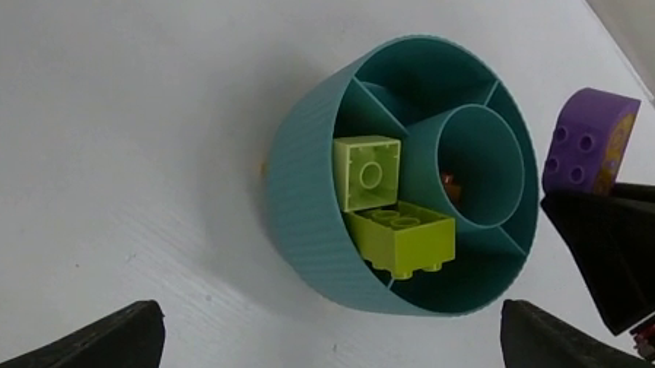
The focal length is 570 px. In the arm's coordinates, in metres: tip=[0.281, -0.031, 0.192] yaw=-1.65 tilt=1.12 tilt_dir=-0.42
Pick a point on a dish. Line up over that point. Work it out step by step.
Dish: at (309, 199)
Where the gripper would land: (141, 318)
Offset right in the picture ≈ 0.059 m
Offset up in the picture ≈ 0.057 m
Picture right, in the arm's axes = (cos(yaw), sin(yaw)) = (cos(-1.65), sin(-1.65)) = (-0.079, -0.997)
Picture up, in the arm's axes = (-sin(yaw), cos(yaw)) = (0.997, -0.079)
Move = offset right × picture right + offset up × picture up = 0.059 × (-0.079, -0.997) + 0.057 × (0.997, -0.079) = (0.052, -0.063) m
Target = tip + move = (0.281, -0.031) + (0.052, -0.063) = (0.333, -0.094) m
Distance to move = √(0.052² + (-0.063)²) = 0.082 m
Lined up already (within 0.02 m)? 0.082 ≥ 0.02, so no
